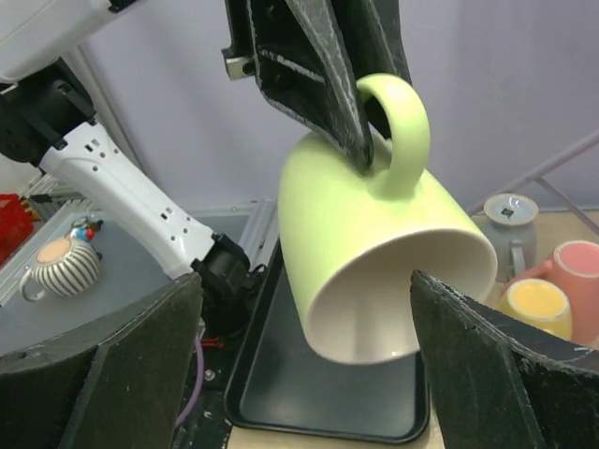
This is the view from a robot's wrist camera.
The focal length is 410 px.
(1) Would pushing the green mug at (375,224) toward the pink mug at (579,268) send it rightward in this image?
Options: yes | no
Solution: yes
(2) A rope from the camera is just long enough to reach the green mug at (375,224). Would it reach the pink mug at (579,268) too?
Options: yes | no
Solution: no
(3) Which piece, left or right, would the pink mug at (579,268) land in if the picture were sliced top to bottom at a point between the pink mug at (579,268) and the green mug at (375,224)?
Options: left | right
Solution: right
